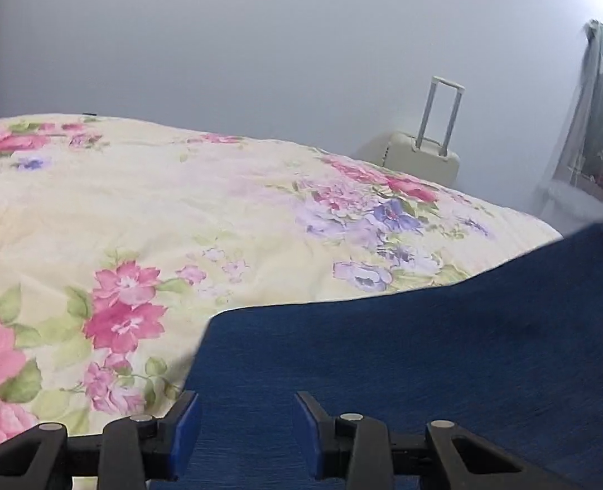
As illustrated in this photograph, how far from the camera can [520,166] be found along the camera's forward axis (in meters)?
2.175

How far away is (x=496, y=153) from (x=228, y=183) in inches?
75.62

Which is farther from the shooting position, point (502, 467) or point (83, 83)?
point (83, 83)

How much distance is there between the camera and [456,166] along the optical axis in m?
1.985

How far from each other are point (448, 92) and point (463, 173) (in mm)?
487

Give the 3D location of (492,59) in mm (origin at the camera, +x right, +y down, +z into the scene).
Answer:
(1029, -1000, 1895)

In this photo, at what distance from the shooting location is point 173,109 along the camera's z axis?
197.8 cm

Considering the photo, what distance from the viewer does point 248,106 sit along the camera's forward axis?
1.996m

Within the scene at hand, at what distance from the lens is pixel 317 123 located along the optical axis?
2047 mm

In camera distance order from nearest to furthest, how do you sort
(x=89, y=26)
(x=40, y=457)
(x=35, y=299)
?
1. (x=40, y=457)
2. (x=35, y=299)
3. (x=89, y=26)

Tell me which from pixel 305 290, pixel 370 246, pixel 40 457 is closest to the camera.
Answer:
pixel 40 457

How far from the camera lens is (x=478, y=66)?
6.257ft

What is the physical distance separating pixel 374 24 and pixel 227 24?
2.293 feet

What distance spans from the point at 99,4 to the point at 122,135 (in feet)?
4.778

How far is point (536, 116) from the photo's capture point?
2.051 m

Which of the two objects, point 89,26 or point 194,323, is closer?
point 194,323

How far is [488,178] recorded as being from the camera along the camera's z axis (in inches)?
86.20

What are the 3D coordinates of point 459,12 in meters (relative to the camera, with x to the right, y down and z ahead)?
(0.833, -1.201, 1.784)

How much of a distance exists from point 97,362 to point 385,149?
1988 mm

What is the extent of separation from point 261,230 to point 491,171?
1992mm

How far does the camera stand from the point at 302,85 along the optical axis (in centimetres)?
196.0

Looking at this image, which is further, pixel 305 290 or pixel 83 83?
pixel 83 83

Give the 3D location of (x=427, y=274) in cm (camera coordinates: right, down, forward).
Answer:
(18.5, 3.9, 59.3)
